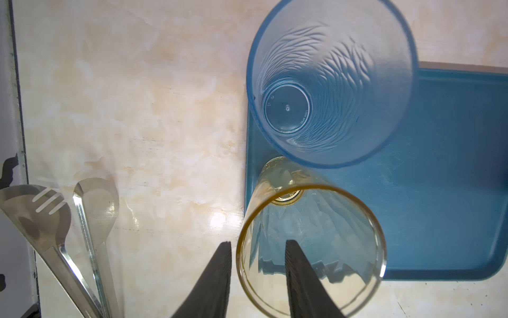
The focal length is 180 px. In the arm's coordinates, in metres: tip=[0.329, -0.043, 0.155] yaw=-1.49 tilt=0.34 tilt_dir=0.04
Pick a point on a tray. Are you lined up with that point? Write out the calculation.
Tray: at (431, 186)
Spot straight below the gripper: (253, 178)
Offset right in the image ~ 0.245 m
Offset up in the image ~ -0.015 m
Image right, in the arm's axes = (cos(yaw), sin(yaw)) = (cos(-1.49), sin(-1.49)) = (0.081, -0.997)
Image up, in the arm's axes = (-sin(yaw), cos(yaw)) = (0.997, 0.081)
Move = offset right * image right + offset up * image up = 0.245 * (0.081, -0.997) + (-0.015) * (0.997, 0.081) = (0.005, -0.245) m
Target = tip + move = (0.329, -0.043) + (0.005, -0.245) = (0.334, -0.288) m
Distance to move = sqrt(0.005**2 + (-0.245)**2) = 0.245 m
Lined up (within 0.02 m)? 0.245 >= 0.02, so no
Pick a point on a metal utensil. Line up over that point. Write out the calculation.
Metal utensil: at (96, 194)
Spot straight below the gripper: (253, 178)
Offset right in the image ~ -0.179 m
Offset up in the image ~ -0.009 m
Image right, in the arm's axes = (cos(yaw), sin(yaw)) = (cos(-1.49), sin(-1.49)) = (0.081, -0.997)
Image up, in the arm's axes = (-sin(yaw), cos(yaw)) = (0.997, 0.081)
Move = offset right * image right + offset up * image up = -0.179 * (0.081, -0.997) + (-0.009) * (0.997, 0.081) = (-0.023, 0.178) m
Target = tip + move = (0.329, -0.043) + (-0.023, 0.178) = (0.306, 0.135) m
Distance to move = sqrt((-0.023)**2 + 0.178**2) = 0.179 m
Lined up already (within 0.02 m)? 0.179 >= 0.02, so no
